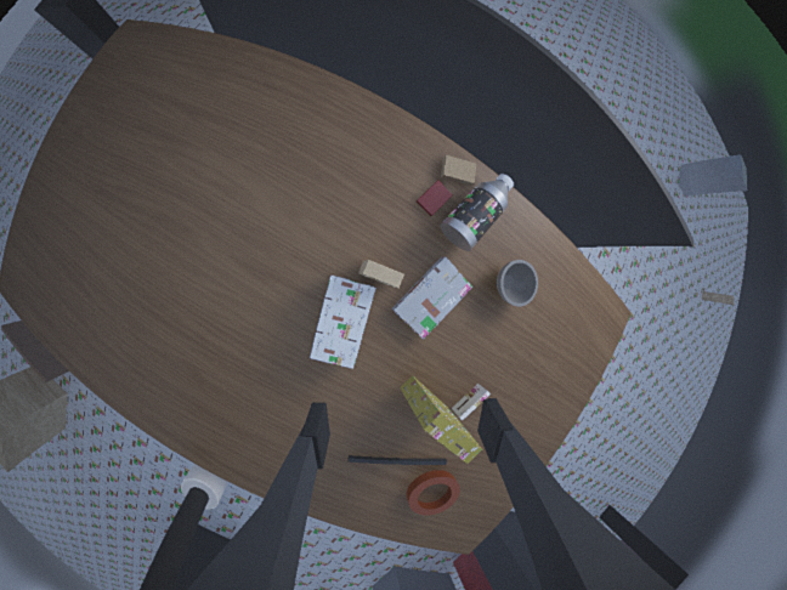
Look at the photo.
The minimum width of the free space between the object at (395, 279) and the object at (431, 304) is 0.030 meters.
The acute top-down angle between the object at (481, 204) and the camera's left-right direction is 47°.
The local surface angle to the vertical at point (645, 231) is 0°.
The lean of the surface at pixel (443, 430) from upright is 90°.
